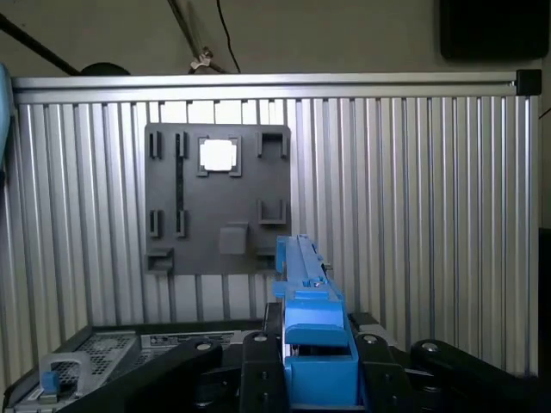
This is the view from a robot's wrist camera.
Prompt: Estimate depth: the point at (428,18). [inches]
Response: 52.6 inches

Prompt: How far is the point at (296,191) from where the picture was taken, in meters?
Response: 0.503 meters

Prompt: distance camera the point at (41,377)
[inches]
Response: 12.9 inches

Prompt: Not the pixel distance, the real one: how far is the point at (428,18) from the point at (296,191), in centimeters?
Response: 125.2 centimeters

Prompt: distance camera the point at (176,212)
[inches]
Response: 18.6 inches

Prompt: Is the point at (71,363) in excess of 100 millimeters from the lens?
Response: yes

